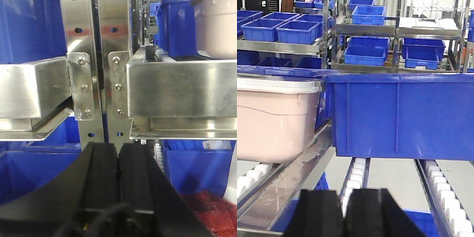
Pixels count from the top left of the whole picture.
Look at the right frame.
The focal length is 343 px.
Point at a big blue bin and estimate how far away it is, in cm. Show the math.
Pixel: (441, 115)
Edge pixels: (444, 74), (444, 159)
Size in pixels = 159 - 74 = 85 px
Actual size: about 17.3 cm
Distance from the camera = focal length * actual size / size in pixels = 343 * 17.3 / 85 = 69.8 cm
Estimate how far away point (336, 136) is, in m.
0.710
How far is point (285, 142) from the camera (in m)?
0.605
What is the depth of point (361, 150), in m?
0.712
